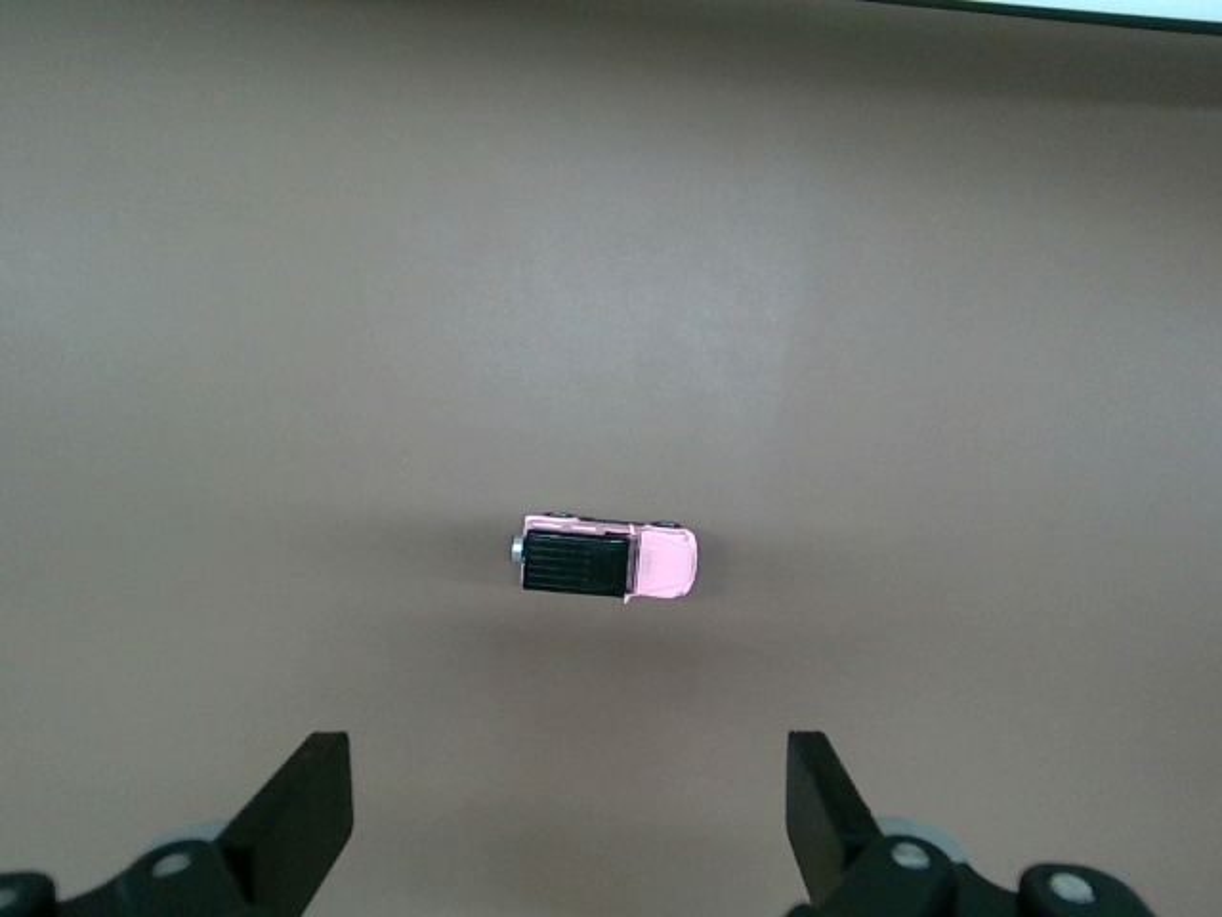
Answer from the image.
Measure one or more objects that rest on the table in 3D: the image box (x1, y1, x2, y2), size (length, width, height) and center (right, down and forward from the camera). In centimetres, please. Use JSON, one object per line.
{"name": "pink toy car", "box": [512, 512, 697, 602], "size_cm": [12.7, 5.3, 5.0], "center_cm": [-0.3, 6.7, 52.7]}

